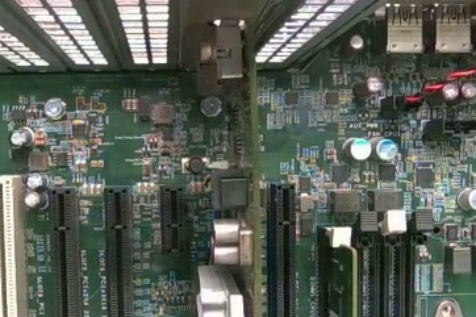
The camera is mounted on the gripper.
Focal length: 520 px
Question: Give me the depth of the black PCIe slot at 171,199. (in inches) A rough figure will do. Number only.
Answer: 8

